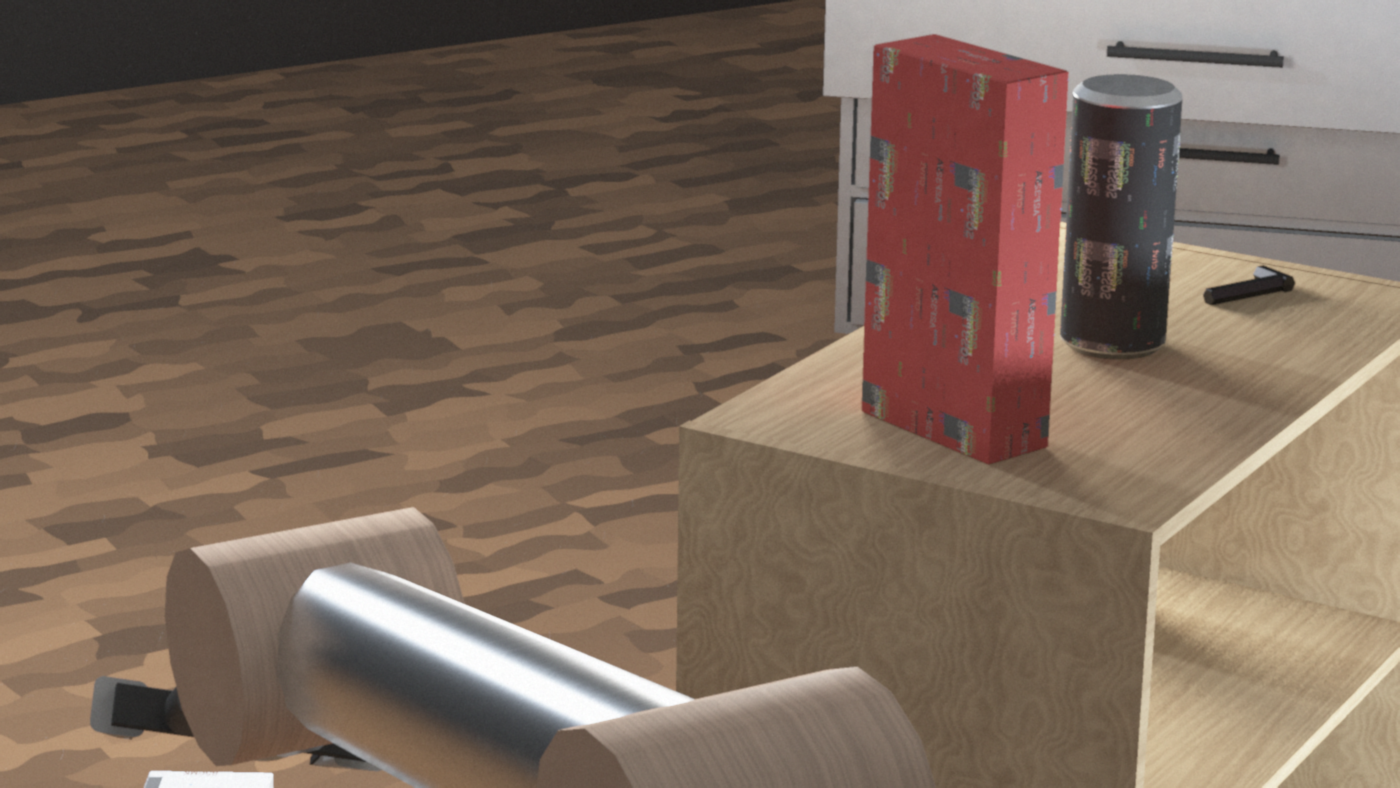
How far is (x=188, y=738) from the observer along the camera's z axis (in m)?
2.44

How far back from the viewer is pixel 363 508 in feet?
9.51

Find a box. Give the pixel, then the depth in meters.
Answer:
(963, 244), 1.391 meters

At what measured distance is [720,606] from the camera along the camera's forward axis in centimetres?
146.7

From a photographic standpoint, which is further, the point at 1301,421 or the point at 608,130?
the point at 608,130

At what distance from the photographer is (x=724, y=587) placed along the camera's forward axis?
146.2 cm

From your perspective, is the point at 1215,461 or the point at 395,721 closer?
the point at 395,721

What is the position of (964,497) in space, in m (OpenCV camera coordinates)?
(0.117, 0.046, 1.379)

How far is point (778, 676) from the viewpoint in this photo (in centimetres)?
146.1

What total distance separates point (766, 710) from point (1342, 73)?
1976 mm

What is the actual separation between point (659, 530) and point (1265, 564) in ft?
3.80

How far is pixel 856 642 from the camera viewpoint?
4.697 ft

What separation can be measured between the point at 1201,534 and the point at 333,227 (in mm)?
2124

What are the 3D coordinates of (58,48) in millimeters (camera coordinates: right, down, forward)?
(-882, -475, 4295)

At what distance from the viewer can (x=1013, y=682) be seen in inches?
54.83

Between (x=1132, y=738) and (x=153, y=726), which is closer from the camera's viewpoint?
(x=1132, y=738)

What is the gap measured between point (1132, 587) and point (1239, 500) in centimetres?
42.2

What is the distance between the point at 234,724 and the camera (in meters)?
1.43
